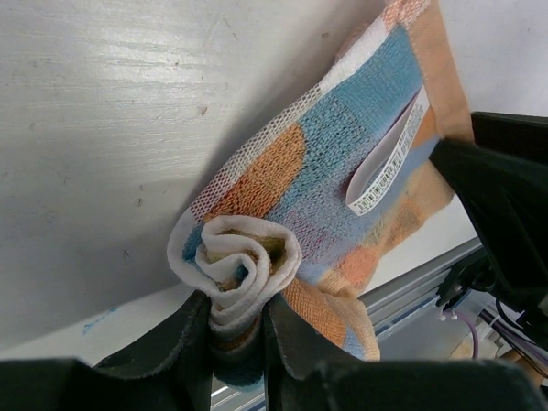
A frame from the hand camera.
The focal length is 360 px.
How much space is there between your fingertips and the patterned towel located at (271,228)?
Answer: Around 3.4 cm
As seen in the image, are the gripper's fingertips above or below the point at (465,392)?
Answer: Above
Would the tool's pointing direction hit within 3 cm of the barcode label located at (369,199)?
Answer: No
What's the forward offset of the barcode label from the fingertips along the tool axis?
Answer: Around 2.2 cm
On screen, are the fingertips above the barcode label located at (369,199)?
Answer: No
